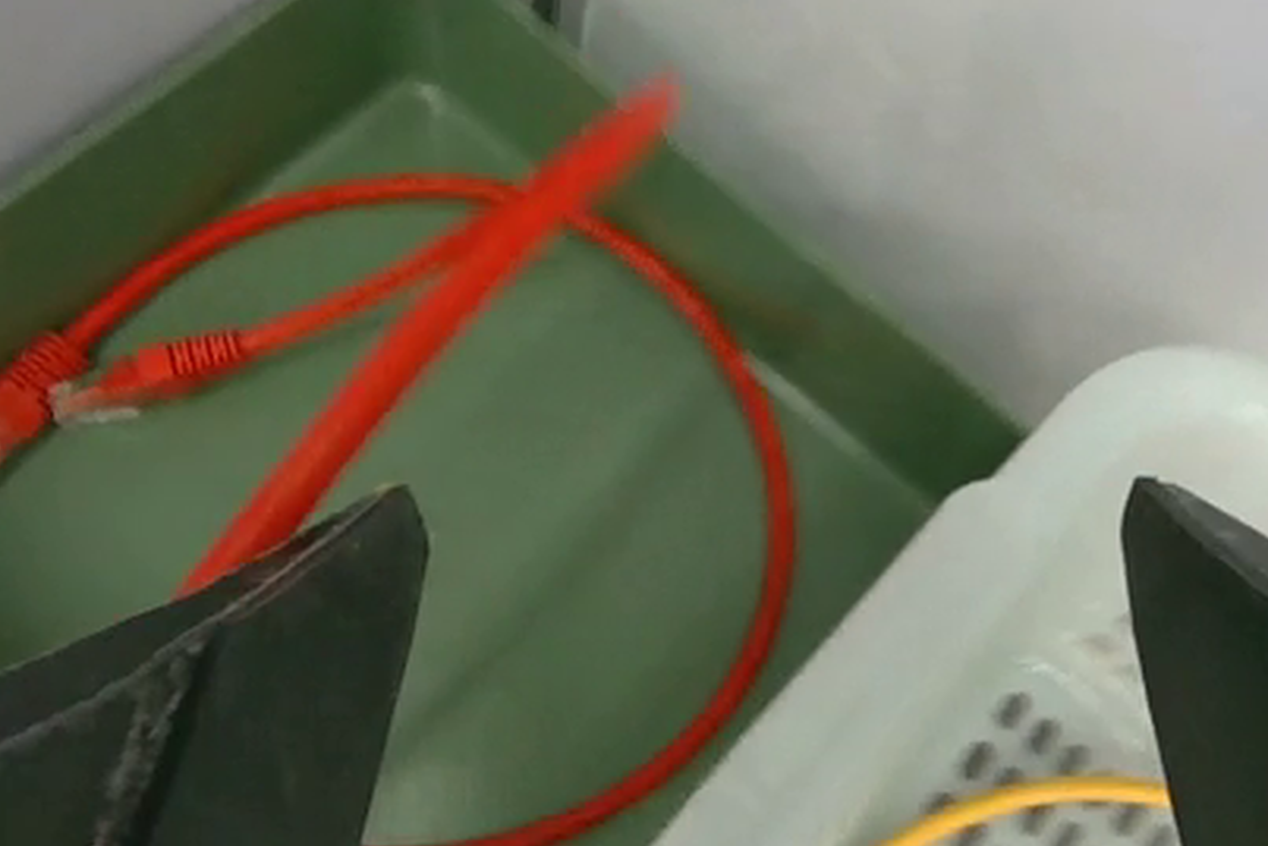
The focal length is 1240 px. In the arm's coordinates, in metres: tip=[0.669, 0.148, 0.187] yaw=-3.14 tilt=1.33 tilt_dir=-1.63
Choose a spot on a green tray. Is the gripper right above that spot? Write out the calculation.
Green tray: pixel (574, 457)
Where the gripper would land: (602, 729)
Gap right in the picture ≈ -0.012 m
Gap up in the picture ≈ 0.065 m
Picture right, in the arm's axes = (cos(yaw), sin(yaw)) = (cos(-3.14), sin(-3.14)) = (-1.000, -0.002)
Picture up, in the arm's axes = (-sin(yaw), cos(yaw)) = (0.002, -1.000)
Move = gap right * picture right + gap up * picture up = -0.012 * (-1.000, -0.002) + 0.065 * (0.002, -1.000) = (0.012, -0.065) m
Goal = tip + move = (0.669, 0.148) + (0.012, -0.065) = (0.681, 0.083) m
Length of the move = sqrt(0.012^2 + (-0.065)^2) = 0.066 m
Lined up (within 0.02 m)? 0.066 >= 0.02, so no
